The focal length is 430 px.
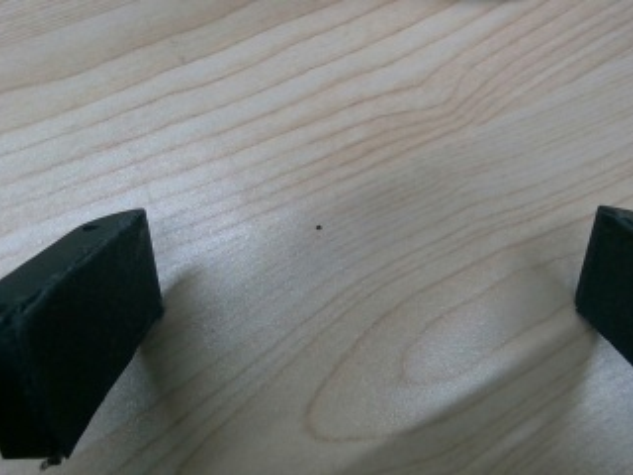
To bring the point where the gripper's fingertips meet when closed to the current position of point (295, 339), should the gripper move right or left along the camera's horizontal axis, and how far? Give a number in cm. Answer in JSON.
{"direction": "left", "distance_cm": 2.0}

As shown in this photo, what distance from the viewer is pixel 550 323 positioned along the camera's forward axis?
0.093 metres

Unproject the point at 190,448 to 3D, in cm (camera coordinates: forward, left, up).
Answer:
(8.7, 2.5, -4.2)

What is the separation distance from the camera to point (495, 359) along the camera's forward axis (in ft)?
0.298

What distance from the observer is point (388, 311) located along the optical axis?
0.096 metres

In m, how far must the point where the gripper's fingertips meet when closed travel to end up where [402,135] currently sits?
0.030

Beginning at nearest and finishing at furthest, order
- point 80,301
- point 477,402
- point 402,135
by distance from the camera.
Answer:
1. point 80,301
2. point 477,402
3. point 402,135

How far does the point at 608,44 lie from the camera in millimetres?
122

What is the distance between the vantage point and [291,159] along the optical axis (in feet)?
0.367

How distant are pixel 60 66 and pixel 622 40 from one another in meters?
0.165

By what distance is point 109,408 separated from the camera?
9.1 centimetres

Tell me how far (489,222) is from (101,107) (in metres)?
0.107

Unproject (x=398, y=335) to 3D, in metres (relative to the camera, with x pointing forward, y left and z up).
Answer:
(0.094, -0.018, -0.022)

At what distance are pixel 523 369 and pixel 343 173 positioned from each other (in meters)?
0.062

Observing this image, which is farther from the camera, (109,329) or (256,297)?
(256,297)

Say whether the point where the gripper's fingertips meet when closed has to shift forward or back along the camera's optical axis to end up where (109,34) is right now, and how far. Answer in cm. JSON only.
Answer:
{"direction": "forward", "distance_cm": 1.9}

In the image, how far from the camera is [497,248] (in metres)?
0.100

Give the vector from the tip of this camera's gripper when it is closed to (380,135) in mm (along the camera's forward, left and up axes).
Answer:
(2, -1, 29)

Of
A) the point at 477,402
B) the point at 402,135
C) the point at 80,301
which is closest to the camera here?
the point at 80,301

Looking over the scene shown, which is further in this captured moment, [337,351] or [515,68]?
[515,68]

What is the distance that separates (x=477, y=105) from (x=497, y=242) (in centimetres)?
4.0

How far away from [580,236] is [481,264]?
0.026m

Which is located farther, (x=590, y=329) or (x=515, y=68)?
(x=515, y=68)

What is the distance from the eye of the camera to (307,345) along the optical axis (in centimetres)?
9.4

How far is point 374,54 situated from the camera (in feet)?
0.406

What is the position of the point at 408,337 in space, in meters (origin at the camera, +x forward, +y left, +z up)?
(0.093, -0.020, -0.022)

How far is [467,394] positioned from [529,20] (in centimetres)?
11.1
